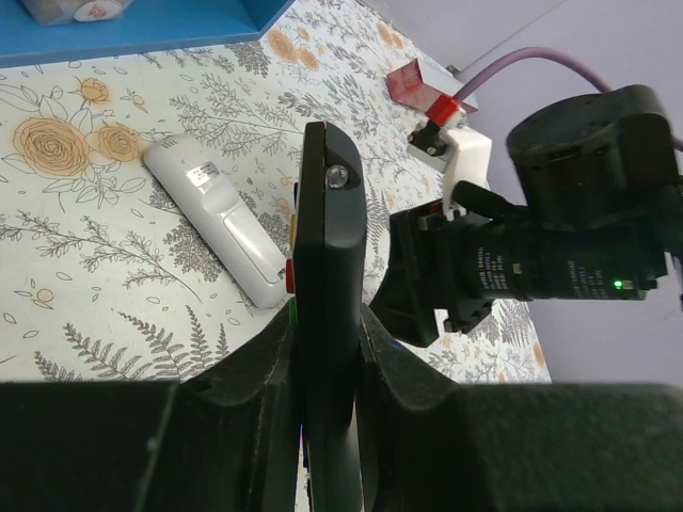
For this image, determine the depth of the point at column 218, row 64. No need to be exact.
About 0.37m
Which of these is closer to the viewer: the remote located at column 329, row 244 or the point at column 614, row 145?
The remote located at column 329, row 244
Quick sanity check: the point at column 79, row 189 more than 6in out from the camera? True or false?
True
